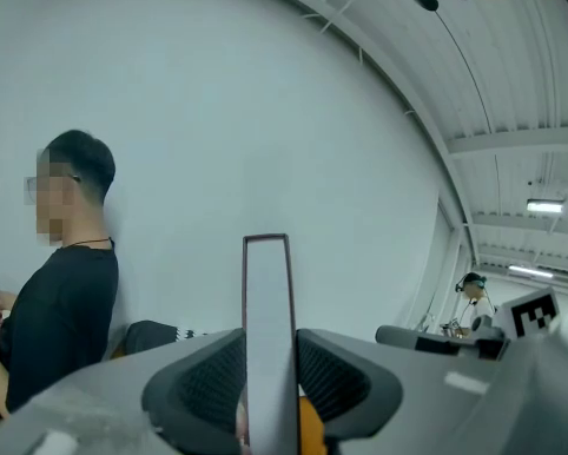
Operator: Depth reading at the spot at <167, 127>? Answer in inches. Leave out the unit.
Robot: 22.1
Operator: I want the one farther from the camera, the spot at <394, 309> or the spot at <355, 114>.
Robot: spot at <394, 309>
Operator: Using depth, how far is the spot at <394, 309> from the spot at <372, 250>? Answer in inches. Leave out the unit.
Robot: 28.4
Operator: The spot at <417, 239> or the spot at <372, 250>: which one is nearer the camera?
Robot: spot at <372, 250>
